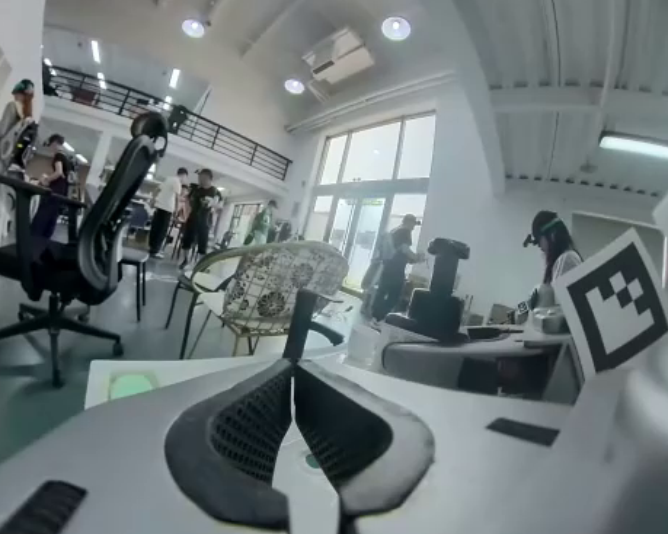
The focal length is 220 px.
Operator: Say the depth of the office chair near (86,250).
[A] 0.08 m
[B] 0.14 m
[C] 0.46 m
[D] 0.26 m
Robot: C
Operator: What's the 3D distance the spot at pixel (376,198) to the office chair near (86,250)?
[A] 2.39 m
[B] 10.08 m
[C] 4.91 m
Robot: C
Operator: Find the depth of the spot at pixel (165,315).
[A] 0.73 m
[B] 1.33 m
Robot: B
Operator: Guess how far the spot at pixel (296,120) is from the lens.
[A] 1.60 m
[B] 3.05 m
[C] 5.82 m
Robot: C
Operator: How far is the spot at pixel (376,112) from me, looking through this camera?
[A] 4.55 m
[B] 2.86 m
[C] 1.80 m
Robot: A
